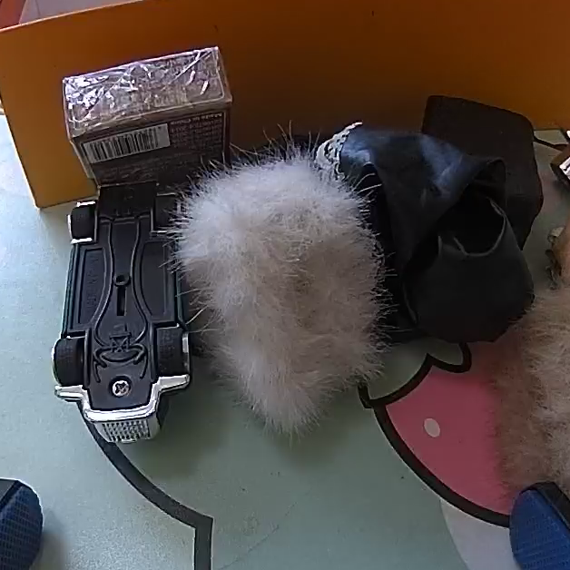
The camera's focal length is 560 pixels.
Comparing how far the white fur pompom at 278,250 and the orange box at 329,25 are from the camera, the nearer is the white fur pompom.
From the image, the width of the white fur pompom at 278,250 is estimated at 3.9 centimeters.
